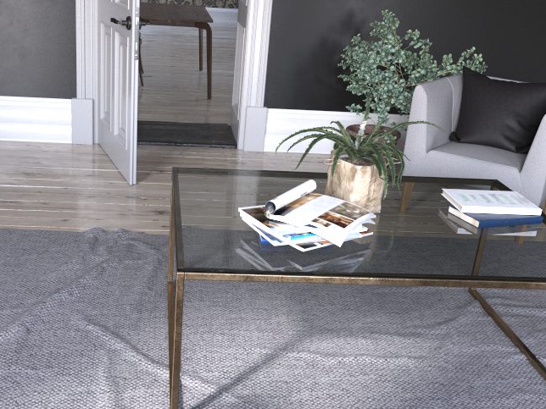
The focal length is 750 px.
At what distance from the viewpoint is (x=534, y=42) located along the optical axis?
19.4 ft

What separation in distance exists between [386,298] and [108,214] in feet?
5.49

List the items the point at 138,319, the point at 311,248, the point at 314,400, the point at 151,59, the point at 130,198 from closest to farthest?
1. the point at 311,248
2. the point at 314,400
3. the point at 138,319
4. the point at 130,198
5. the point at 151,59

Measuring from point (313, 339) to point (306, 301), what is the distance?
34cm

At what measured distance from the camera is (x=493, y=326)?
330cm

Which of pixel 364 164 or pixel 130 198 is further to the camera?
pixel 130 198

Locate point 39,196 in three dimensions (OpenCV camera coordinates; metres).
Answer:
(-1.40, -0.05, 4.42)

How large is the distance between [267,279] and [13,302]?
137 centimetres

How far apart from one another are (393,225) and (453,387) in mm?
642

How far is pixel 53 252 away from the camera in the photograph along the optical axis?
3.62 metres

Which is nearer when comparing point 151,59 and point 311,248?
point 311,248

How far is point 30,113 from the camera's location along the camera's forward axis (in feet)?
18.1

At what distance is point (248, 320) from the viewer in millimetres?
3137

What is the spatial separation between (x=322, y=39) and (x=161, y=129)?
148cm

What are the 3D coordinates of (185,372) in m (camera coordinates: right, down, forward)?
(-0.32, 0.61, 2.70)

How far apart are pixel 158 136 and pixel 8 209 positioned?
194 cm

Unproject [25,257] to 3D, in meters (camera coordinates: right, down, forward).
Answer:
(-1.19, 0.25, 3.53)

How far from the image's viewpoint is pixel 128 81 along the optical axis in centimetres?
462

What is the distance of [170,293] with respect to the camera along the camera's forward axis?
10.7ft

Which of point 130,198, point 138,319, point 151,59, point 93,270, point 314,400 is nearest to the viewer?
point 314,400

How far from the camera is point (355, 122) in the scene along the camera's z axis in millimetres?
5891

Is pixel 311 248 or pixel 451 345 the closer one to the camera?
pixel 311 248

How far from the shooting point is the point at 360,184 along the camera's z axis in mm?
2754
